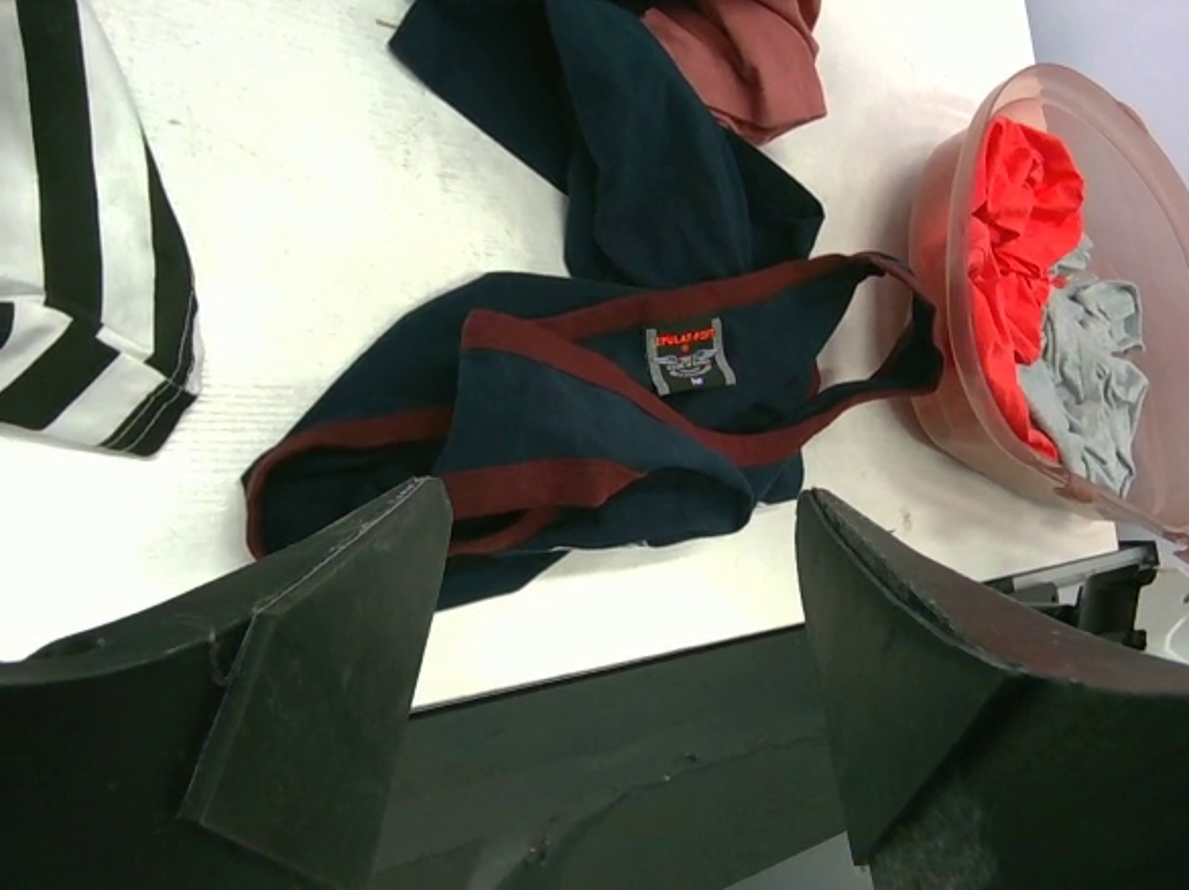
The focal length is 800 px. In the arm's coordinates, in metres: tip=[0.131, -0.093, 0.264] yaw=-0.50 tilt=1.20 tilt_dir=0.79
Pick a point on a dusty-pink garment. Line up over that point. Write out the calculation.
Dusty-pink garment: at (738, 35)
Going straight down, the gripper lands at: (300, 549)
Gap right in the image ≈ 0.206 m
Gap up in the image ≈ 0.315 m
Image right, in the arm's axes = (cos(yaw), sin(yaw)) = (cos(-0.50), sin(-0.50)) = (0.878, -0.479)
Image up, in the arm's axes = (-sin(yaw), cos(yaw)) = (0.479, 0.878)
Move = gap right * image right + gap up * image up = 0.206 * (0.878, -0.479) + 0.315 * (0.479, 0.878) = (0.332, 0.178) m
Goal = tip + move = (0.131, -0.093) + (0.332, 0.178) = (0.463, 0.085) m
Length of the move = sqrt(0.332^2 + 0.178^2) = 0.377 m
Already lined up (within 0.02 m)? 0.377 >= 0.02, so no
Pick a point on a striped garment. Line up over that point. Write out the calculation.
Striped garment: at (102, 350)
Going straight down, the gripper lands at: (300, 549)
Gap right in the image ≈ -0.084 m
Gap up in the image ≈ 0.068 m
Image right, in the arm's axes = (cos(yaw), sin(yaw)) = (cos(-0.50), sin(-0.50)) = (0.878, -0.479)
Image up, in the arm's axes = (-sin(yaw), cos(yaw)) = (0.479, 0.878)
Move = gap right * image right + gap up * image up = -0.084 * (0.878, -0.479) + 0.068 * (0.479, 0.878) = (-0.041, 0.100) m
Goal = tip + move = (0.131, -0.093) + (-0.041, 0.100) = (0.090, 0.007) m
Length of the move = sqrt((-0.041)^2 + 0.100^2) = 0.108 m
Already lined up (within 0.02 m)? 0.108 >= 0.02, so no
